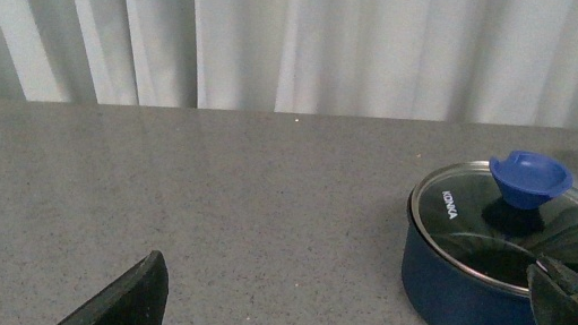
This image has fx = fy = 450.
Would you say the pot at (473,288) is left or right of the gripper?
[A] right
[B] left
A
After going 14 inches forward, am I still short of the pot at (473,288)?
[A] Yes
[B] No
B
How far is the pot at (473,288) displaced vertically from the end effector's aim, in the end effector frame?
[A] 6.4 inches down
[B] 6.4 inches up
A
